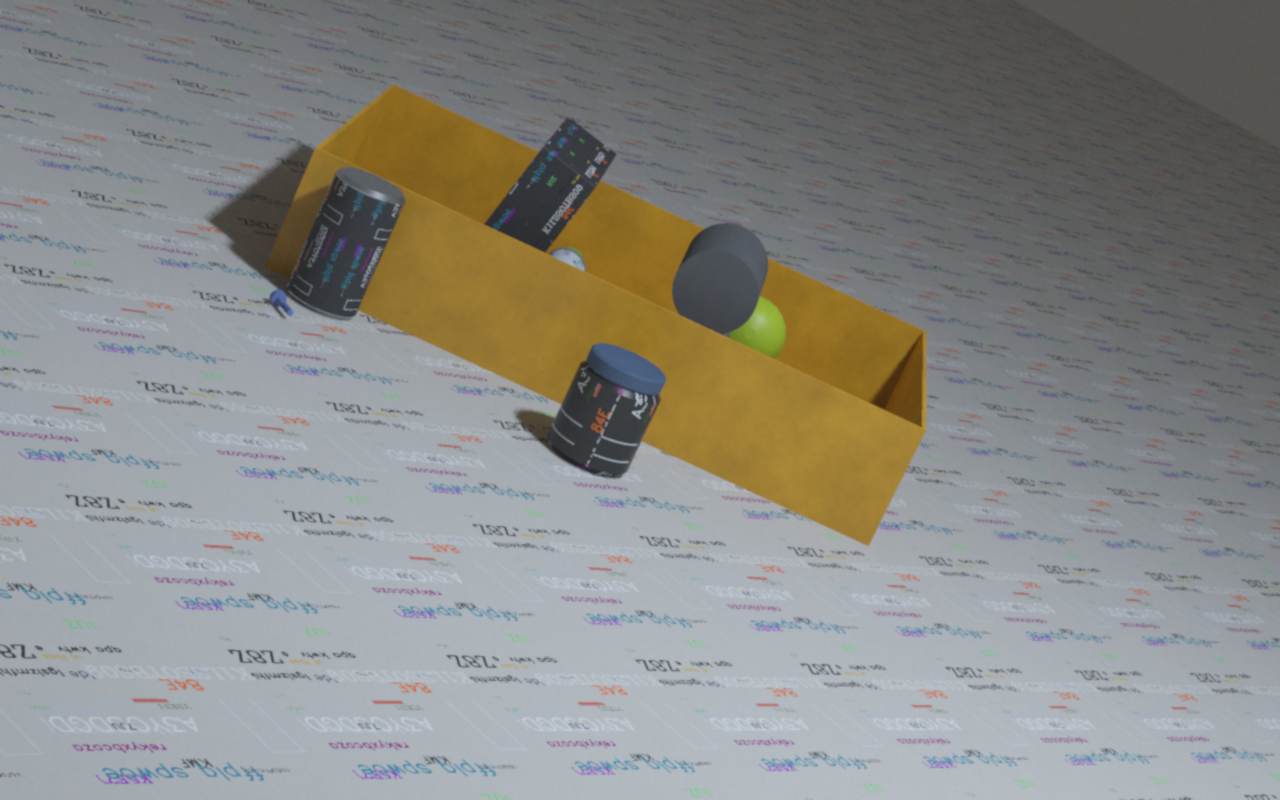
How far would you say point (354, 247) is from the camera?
2.623m

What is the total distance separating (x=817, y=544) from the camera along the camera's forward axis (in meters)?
2.652

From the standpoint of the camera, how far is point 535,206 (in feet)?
8.918

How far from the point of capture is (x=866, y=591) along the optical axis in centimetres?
258.7

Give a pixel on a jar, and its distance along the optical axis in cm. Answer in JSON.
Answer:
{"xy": [607, 410], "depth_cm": 253.7}

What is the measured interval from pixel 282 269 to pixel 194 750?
1.014 metres

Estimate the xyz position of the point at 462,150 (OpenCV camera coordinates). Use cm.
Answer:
(-18.1, -25.5, 306.5)

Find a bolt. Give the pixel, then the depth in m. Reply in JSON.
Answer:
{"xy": [280, 301], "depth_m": 2.598}

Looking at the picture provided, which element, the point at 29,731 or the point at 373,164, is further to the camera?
the point at 373,164

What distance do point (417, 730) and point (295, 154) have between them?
132.5 cm

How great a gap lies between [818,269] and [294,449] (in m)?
1.528

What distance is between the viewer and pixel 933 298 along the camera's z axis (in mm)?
3868

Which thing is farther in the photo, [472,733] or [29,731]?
[472,733]

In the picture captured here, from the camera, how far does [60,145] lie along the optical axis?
109.50 inches

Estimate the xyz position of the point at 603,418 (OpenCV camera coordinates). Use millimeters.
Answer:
(-31, 16, 2539)

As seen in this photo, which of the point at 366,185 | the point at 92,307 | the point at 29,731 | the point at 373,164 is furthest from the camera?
the point at 373,164

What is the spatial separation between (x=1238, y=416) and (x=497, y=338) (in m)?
1.617

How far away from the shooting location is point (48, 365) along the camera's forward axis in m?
2.229

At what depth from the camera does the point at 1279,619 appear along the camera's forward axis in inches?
122.55
